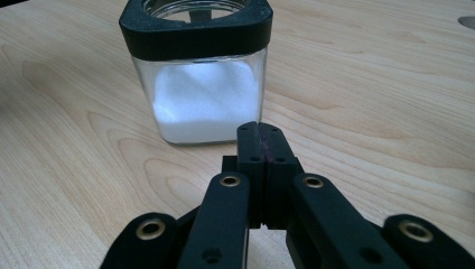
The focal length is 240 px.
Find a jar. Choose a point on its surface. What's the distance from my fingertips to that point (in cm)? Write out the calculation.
Where the fingertips would meet: at (256, 148), depth ≈ 11.2 cm
Jar: at (196, 40), depth ≈ 11.0 cm
Ahead = object depth − fingertip depth = 11.0 − 11.2 = -0.2 cm
Right of the fingertips ≈ -2.7 cm
Down from the fingertips ≈ -4.9 cm
Total distance = √(ahead² + right² + down²) = √((-0.2)² + (-2.7)² + (-4.9)²) = 5.6 cm
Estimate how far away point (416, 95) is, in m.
0.200
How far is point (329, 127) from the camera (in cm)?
17.7
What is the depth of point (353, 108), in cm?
19.1
